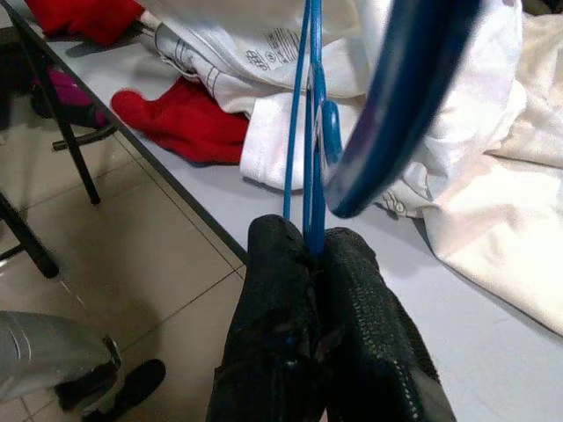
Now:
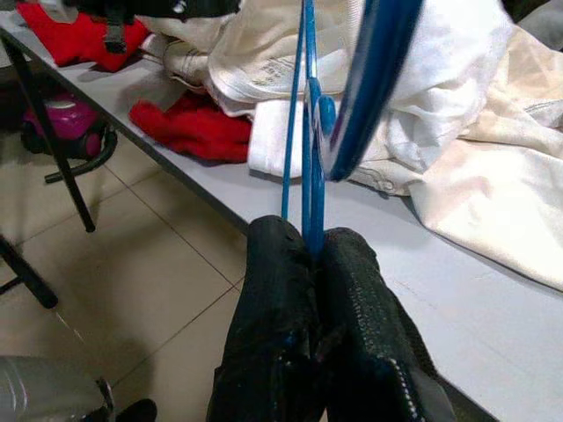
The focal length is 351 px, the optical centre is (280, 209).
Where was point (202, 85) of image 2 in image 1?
[196, 73]
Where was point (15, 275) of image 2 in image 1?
[18, 242]
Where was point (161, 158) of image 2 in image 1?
[147, 153]
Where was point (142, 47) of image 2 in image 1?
[140, 20]
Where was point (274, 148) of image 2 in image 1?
[270, 155]
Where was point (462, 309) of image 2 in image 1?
[470, 364]
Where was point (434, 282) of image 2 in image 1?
[441, 328]
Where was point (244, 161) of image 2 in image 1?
[238, 164]
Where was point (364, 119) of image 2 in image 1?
on the gripper
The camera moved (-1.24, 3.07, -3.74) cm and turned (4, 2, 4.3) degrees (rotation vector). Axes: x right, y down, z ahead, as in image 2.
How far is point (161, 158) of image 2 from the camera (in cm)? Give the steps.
In image 1: (147, 153)
Lens distortion: small
With the camera's turn undone = (147, 153) rotated by (-4, -2, -4.3) degrees = (131, 188)
Shift in x = 131 - 161 = -30 px
Pixels from centre = 131 - 280 = -149 px
Depth = (focal length × move right - pixels from centre × move ahead) / shift = (351 × (-1.24) - (-149) × (-3.74)) / (-30) = (-435.24 - 557.26) / (-30) = -992.5 / (-30) = 33.1 cm
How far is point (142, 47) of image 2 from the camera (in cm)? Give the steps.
In image 1: (140, 20)
Lens distortion: small
With the camera's turn undone = (140, 20) rotated by (-4, -2, -4.3) degrees = (118, 59)
Shift in x = 118 - 142 = -24 px
Pixels from centre = 118 - 280 = -162 px
Depth = (focal length × move right - pixels from centre × move ahead) / shift = (351 × (-1.24) - (-162) × (-3.74)) / (-24) = (-435.24 - 605.88) / (-24) = -1041.12 / (-24) = 43.4 cm
